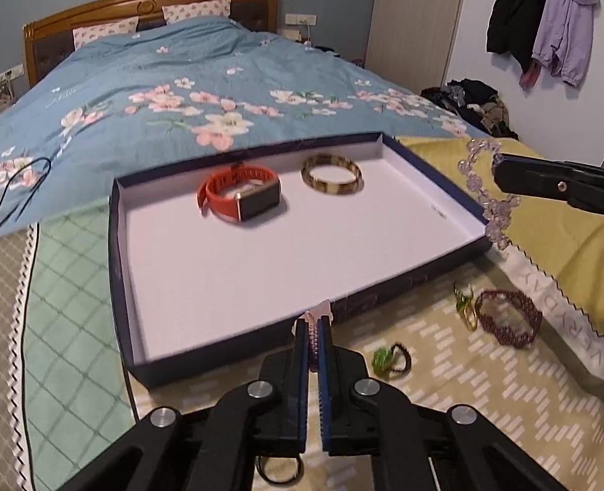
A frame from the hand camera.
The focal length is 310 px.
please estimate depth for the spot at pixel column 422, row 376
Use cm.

About 16.9 centimeters from the camera.

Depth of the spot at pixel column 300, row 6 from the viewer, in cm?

186.5 centimeters or so.

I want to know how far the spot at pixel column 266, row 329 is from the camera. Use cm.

The spot at pixel column 266, row 329 sits about 15.6 centimeters away.

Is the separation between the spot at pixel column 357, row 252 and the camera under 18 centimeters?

No

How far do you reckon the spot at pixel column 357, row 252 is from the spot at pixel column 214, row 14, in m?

Roughly 1.985 meters in a straight line.

